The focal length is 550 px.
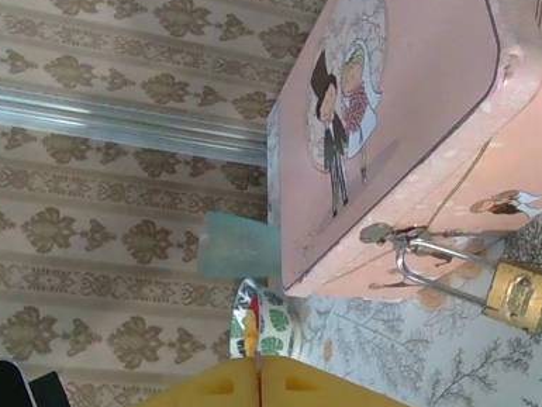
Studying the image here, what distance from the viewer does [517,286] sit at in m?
0.26

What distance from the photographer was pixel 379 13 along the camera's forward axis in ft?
0.95

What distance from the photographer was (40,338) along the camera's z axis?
684mm

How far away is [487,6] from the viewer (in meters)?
0.20

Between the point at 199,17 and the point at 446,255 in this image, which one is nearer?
the point at 446,255

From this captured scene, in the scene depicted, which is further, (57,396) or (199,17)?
(199,17)

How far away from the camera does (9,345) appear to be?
26.37 inches

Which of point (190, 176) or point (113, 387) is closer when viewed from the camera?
point (113, 387)

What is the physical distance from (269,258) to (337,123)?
33.0 centimetres

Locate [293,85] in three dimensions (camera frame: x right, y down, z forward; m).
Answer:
(0.017, -0.091, 0.421)

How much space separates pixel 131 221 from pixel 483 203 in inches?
23.95

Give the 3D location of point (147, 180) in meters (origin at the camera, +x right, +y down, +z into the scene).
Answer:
(-0.188, -0.034, 0.826)

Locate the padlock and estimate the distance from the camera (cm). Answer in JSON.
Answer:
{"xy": [520, 295], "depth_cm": 26.2}

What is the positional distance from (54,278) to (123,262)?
0.09m

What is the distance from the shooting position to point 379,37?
0.29 meters

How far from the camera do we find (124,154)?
83.4cm

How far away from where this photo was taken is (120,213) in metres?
0.79

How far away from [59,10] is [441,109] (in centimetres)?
58.7
